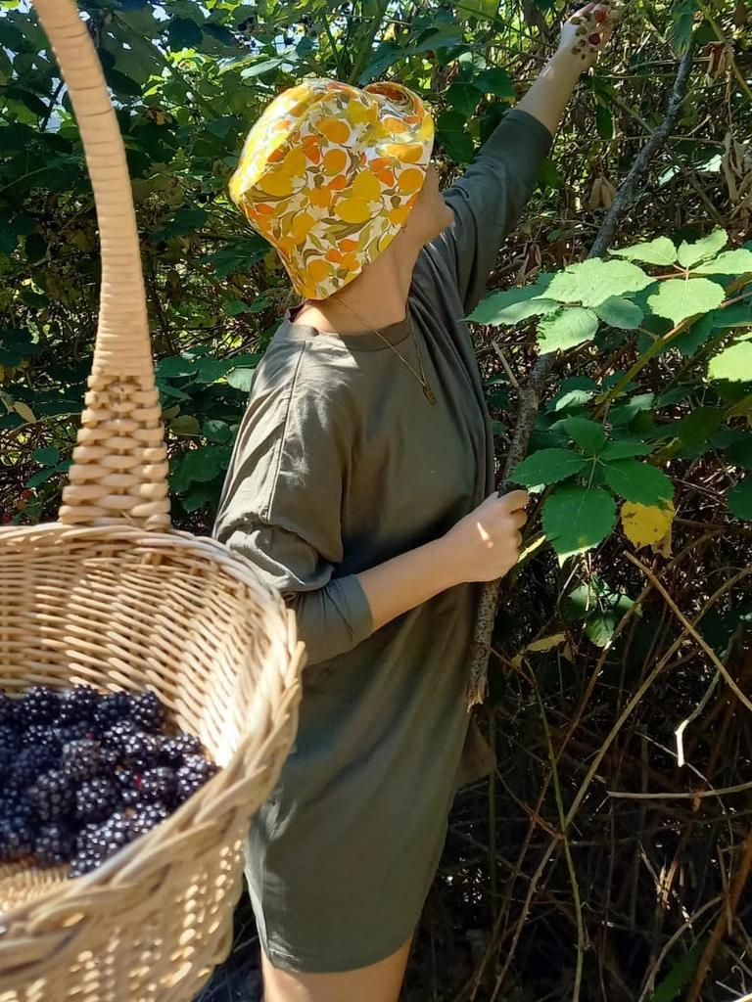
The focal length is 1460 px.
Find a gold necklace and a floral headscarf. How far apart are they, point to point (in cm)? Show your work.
Gold necklace: at (399, 355), depth ≈ 178.5 cm
Floral headscarf: at (334, 177), depth ≈ 169.8 cm
Gap across the image ≈ 21.3 cm
Depth gap = 178.5 - 169.8 = 8.7 cm
Distance = √(gap across the image² + depth gap²) = √(21.3² + 8.7²) = 23.0 cm
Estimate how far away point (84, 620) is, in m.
1.714
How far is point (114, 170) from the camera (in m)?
1.573
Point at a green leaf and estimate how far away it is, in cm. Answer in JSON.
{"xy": [596, 282], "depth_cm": 153.6}
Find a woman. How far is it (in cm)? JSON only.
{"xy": [377, 502], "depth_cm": 179.2}
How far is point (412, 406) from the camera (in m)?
1.779
